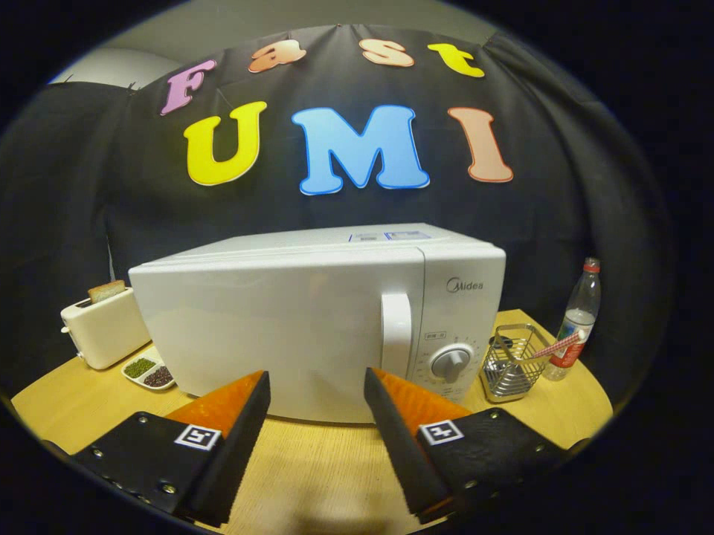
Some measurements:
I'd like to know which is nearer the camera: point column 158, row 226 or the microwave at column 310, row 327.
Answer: the microwave at column 310, row 327
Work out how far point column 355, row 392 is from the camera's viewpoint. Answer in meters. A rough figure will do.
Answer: roughly 0.21 meters
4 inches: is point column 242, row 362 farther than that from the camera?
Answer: yep
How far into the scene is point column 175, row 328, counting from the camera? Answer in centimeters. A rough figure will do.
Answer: roughly 20 centimeters
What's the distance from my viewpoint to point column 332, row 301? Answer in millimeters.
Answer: roughly 178 millimeters
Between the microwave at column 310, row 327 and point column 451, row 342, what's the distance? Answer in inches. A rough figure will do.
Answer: roughly 5 inches
